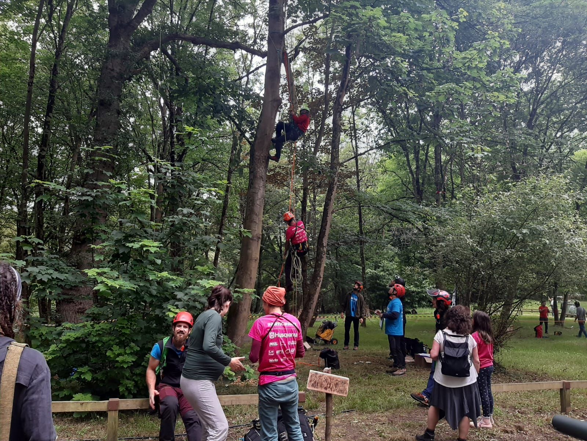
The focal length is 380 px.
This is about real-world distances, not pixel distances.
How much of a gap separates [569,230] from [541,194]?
3.74ft

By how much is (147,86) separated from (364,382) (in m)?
13.3

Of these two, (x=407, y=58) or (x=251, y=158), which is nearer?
(x=251, y=158)

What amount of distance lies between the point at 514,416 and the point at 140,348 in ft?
18.2

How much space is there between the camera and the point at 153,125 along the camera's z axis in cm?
1520

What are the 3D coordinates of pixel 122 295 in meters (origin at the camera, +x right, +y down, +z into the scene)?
(-2.33, 1.03, 5.19)

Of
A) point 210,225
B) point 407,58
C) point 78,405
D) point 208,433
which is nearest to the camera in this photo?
point 208,433

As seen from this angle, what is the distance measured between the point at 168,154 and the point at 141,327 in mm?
8538

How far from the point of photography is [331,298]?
95.2 feet

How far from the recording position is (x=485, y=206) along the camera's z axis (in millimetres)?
8461

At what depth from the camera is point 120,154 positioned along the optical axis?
894 cm

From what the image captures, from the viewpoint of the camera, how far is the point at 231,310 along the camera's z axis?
7133 mm

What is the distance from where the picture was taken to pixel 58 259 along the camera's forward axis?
5.74 metres

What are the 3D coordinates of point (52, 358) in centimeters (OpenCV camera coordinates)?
(-319, 183, 502)

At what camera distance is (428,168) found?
20.2m

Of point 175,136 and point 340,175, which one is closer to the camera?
point 175,136

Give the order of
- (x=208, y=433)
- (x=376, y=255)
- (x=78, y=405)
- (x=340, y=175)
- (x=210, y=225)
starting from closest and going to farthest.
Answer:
(x=208, y=433)
(x=78, y=405)
(x=210, y=225)
(x=340, y=175)
(x=376, y=255)

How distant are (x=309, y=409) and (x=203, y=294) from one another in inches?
94.5

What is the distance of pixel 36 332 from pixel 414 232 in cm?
1061

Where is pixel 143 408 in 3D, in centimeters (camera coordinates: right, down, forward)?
(-185, 233, 470)

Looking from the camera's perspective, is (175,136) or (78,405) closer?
(78,405)

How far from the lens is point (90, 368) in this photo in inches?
201

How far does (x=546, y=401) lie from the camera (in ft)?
20.9
